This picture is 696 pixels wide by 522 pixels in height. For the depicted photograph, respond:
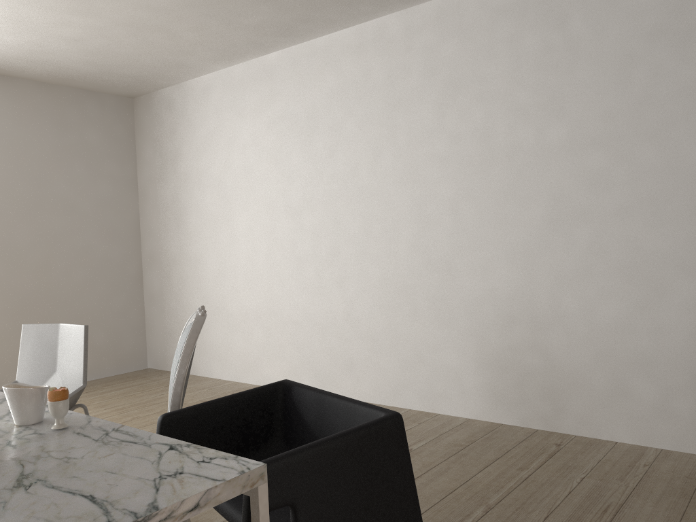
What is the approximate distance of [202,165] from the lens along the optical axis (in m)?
4.74

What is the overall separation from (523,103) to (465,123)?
33 centimetres

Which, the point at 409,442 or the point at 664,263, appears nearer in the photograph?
the point at 664,263

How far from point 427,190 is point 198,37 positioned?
5.83ft

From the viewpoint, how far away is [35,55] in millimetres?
4043

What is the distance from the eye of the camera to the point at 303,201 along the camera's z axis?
13.4ft

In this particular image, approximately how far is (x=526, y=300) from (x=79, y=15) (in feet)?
9.65

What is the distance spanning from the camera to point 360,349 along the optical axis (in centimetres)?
386

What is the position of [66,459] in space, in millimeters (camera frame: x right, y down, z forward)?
(-600, 422, 1284)

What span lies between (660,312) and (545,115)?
3.62 ft

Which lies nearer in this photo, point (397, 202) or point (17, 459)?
point (17, 459)

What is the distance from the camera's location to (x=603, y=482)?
8.03 feet

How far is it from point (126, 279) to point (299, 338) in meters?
1.91

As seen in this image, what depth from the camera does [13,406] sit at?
1542mm

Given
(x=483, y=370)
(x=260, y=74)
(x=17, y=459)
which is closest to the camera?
(x=17, y=459)

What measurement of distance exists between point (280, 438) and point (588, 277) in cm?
183

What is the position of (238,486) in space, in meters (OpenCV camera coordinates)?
(-0.21, 0.43, 1.14)

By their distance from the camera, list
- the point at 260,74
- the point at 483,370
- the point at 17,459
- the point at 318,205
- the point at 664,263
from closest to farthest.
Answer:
the point at 17,459 → the point at 664,263 → the point at 483,370 → the point at 318,205 → the point at 260,74

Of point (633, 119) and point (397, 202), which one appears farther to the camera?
point (397, 202)

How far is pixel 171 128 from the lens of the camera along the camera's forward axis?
4.96 meters

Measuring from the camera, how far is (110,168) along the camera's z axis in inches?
201

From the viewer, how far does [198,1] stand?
328cm

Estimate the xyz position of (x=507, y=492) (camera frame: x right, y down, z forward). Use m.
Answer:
(0.63, 0.92, 2.39)
